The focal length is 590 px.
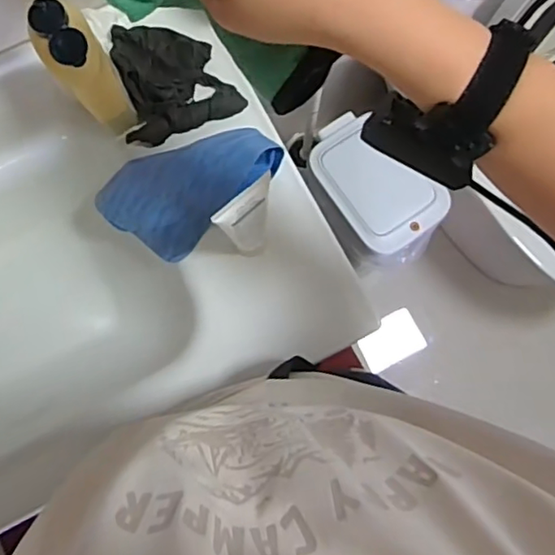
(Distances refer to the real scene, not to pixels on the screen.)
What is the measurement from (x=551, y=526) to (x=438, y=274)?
4.608 ft

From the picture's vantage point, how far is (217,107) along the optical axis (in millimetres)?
635

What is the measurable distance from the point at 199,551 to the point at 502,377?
4.536 ft

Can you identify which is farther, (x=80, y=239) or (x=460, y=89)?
(x=80, y=239)

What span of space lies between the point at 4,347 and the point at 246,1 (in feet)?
2.128

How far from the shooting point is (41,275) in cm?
77.5

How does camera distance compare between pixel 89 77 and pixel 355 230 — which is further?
pixel 355 230

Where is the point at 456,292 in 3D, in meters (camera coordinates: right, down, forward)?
(0.462, 0.033, 1.574)

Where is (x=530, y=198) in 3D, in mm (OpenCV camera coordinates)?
(137, -44, 326)

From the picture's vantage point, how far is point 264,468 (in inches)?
12.16

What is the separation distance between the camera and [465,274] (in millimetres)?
1540

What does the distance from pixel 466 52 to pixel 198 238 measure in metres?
0.404

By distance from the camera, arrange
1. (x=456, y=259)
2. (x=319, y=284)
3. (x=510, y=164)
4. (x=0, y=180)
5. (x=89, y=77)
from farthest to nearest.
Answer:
(x=456, y=259) > (x=0, y=180) > (x=319, y=284) > (x=89, y=77) > (x=510, y=164)

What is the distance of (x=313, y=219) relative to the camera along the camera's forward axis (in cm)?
64.9

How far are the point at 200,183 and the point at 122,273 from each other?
0.680 feet

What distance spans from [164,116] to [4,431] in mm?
473

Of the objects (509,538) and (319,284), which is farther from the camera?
(319,284)

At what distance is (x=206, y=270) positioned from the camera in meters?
0.645

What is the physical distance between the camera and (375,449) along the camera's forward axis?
0.315 m

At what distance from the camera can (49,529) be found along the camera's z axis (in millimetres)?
298

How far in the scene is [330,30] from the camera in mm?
288

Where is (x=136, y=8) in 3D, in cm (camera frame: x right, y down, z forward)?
(-8.3, -15.9, 33.2)

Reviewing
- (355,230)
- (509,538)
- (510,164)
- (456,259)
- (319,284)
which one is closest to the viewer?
(509,538)
